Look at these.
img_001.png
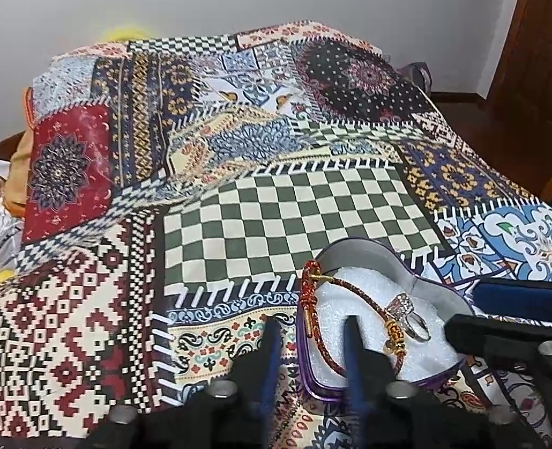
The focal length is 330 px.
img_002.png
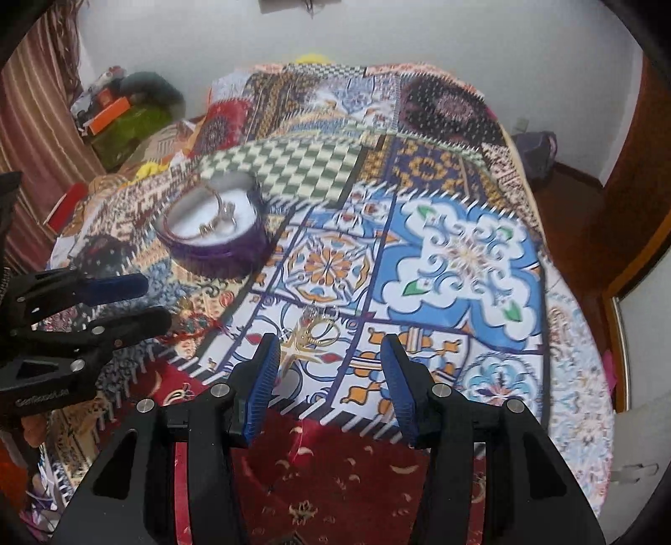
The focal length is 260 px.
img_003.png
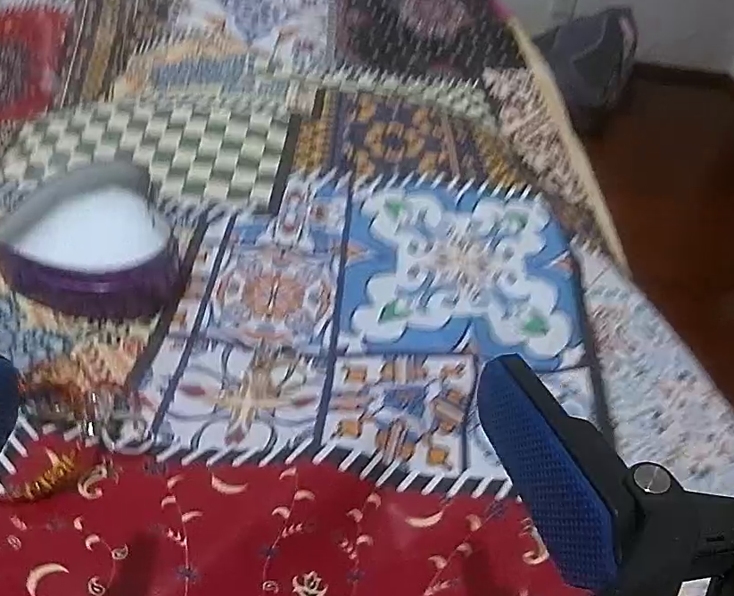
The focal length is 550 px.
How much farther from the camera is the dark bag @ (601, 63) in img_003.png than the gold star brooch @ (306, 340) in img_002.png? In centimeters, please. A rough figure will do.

118 centimeters.

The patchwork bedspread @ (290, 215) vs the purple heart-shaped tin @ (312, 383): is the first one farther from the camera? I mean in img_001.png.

Yes.

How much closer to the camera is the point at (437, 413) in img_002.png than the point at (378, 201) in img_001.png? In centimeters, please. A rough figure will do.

19 centimeters.

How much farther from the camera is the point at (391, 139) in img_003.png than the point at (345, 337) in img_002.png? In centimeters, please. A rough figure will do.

24 centimeters.

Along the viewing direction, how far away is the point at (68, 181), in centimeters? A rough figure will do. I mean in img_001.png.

42 centimeters.

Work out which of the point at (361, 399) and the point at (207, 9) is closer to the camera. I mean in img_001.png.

The point at (361, 399).

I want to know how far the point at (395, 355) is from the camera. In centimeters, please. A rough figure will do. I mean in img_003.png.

26 centimeters.

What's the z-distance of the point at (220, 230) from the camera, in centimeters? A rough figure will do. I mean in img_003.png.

31 centimeters.

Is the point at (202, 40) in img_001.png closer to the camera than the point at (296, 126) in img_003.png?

No.

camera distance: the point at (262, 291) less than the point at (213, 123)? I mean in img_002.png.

Yes.

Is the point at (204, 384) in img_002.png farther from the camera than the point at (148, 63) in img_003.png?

No.

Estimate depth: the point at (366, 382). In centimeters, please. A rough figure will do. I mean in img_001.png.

8 centimeters.

